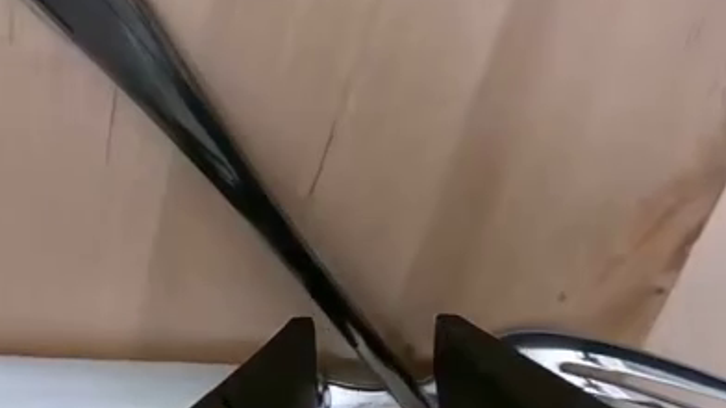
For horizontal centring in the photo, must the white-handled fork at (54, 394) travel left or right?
Right
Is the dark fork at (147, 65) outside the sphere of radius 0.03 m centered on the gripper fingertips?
Yes
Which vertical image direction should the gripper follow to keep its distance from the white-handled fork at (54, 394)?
Up
